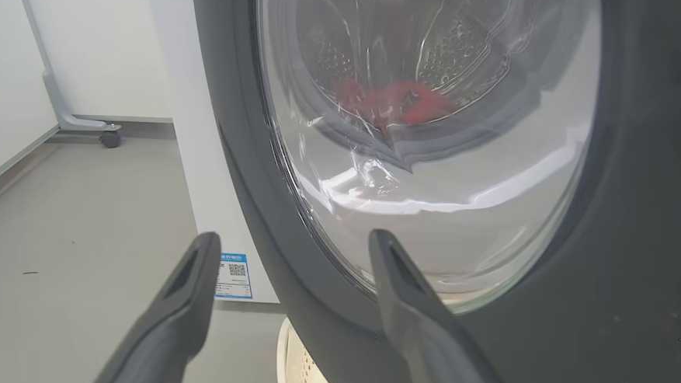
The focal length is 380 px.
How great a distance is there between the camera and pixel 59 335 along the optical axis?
20.63 inches

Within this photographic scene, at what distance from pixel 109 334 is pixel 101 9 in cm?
74.3

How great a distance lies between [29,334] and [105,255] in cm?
17.7

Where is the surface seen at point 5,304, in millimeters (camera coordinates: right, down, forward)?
(-545, 189, 554)

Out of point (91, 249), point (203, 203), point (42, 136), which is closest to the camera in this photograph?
point (203, 203)

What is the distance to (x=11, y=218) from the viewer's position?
72.1 centimetres

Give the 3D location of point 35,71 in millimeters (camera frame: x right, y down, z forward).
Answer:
(-801, -316, 884)

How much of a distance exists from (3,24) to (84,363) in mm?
832

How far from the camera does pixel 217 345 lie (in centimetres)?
54.8

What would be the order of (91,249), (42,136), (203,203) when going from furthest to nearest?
(42,136) → (91,249) → (203,203)

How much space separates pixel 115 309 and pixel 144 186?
1.143 feet

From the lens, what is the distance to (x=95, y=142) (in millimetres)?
990

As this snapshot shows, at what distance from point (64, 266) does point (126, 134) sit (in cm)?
50.6

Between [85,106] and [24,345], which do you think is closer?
[24,345]

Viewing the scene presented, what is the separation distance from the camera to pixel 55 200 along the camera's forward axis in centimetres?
77.7

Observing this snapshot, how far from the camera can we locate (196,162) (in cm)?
44.9

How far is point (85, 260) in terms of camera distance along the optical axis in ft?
2.122

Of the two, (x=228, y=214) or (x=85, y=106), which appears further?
(x=85, y=106)

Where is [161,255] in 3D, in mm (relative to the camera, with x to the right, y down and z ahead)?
(-327, 120, 670)

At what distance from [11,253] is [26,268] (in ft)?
0.216

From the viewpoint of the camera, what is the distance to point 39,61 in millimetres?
888

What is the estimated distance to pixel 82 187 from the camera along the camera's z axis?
82.1cm

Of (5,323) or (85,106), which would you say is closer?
(5,323)
